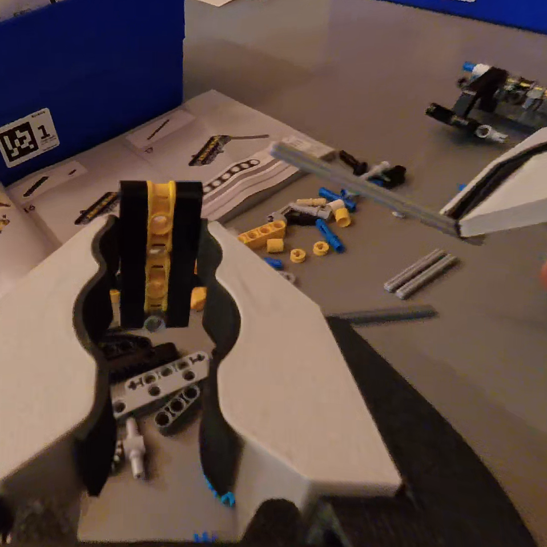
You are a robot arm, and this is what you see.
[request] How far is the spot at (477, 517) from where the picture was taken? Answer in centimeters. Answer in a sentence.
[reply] The spot at (477, 517) is at a depth of 6.9 centimeters.
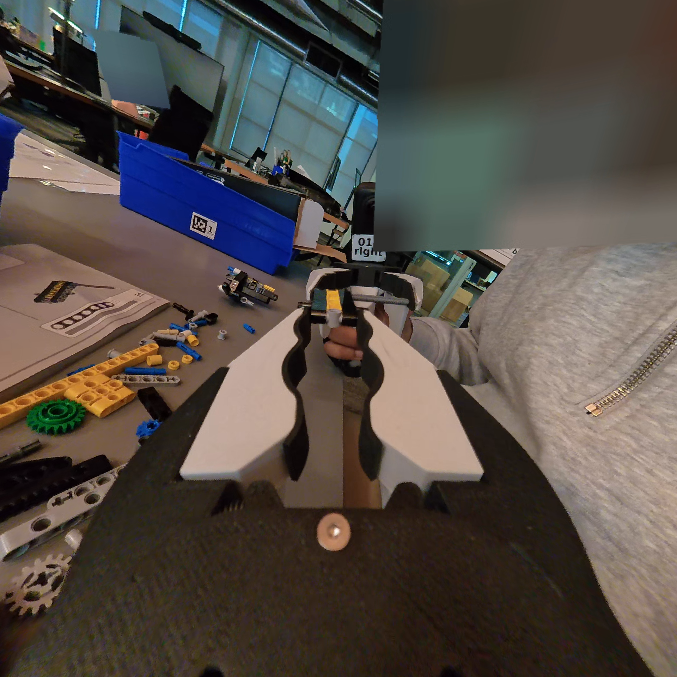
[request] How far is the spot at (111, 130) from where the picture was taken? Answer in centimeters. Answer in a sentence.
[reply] The spot at (111, 130) is at a depth of 202.6 centimeters.
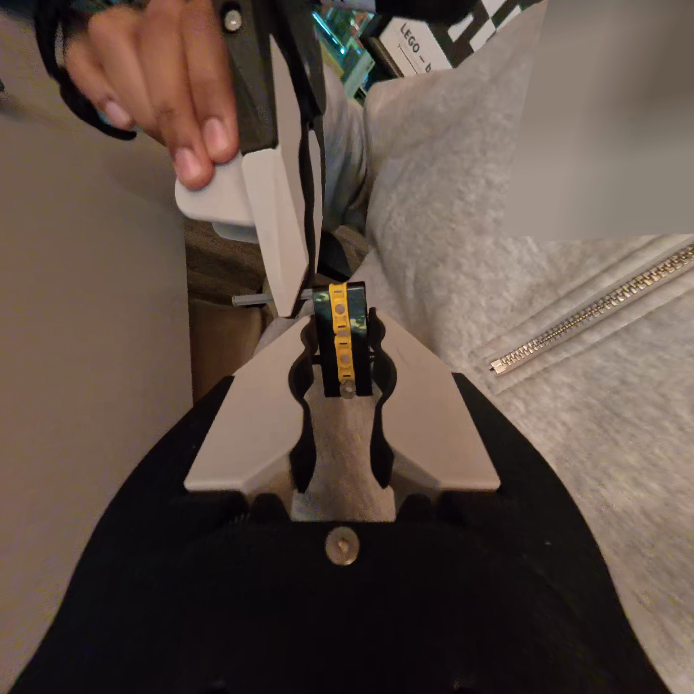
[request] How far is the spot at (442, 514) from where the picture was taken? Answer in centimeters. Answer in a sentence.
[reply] The spot at (442, 514) is at a depth of 6.5 centimeters.
